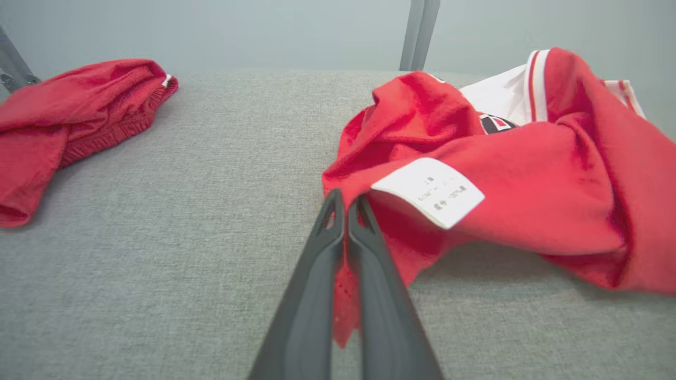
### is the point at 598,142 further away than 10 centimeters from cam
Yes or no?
yes

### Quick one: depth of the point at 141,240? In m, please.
0.159 meters

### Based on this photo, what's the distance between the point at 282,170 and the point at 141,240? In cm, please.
10.2 centimeters

